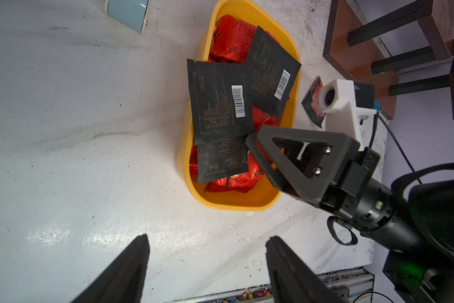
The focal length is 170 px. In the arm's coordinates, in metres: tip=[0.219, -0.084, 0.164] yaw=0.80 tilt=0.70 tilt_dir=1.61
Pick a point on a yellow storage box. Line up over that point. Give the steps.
Yellow storage box: pixel (234, 205)
Going straight down, the gripper lands at: (153, 192)
Gap right in the image ~ 0.084 m
Gap up in the image ~ -0.012 m
Image right, in the arm's axes = (cos(yaw), sin(yaw)) = (cos(0.80), sin(0.80)) = (0.697, 0.717)
Image up, in the arm's axes = (-sin(yaw), cos(yaw)) = (-0.717, 0.697)
Move = gap right * image right + gap up * image up = 0.084 * (0.697, 0.717) + (-0.012) * (-0.717, 0.697) = (0.067, 0.052) m
New position = tip + move = (0.219, -0.084) + (0.067, 0.052) = (0.286, -0.032) m
Distance to move = sqrt(0.067**2 + 0.052**2) = 0.085 m
Lined up before moving (within 0.02 m)? 0.085 >= 0.02, so no
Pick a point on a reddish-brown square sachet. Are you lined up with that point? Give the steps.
Reddish-brown square sachet: pixel (311, 98)
Going straight down, the gripper lands at: (153, 192)
Gap right in the image ~ 0.346 m
Gap up in the image ~ 0.162 m
Image right, in the arm's axes = (cos(yaw), sin(yaw)) = (cos(0.80), sin(0.80)) = (0.697, 0.717)
Image up, in the arm's axes = (-sin(yaw), cos(yaw)) = (-0.717, 0.697)
Move = gap right * image right + gap up * image up = 0.346 * (0.697, 0.717) + 0.162 * (-0.717, 0.697) = (0.125, 0.361) m
New position = tip + move = (0.219, -0.084) + (0.125, 0.361) = (0.344, 0.277) m
Distance to move = sqrt(0.125**2 + 0.361**2) = 0.382 m
Lined up (within 0.02 m)? 0.382 >= 0.02, so no
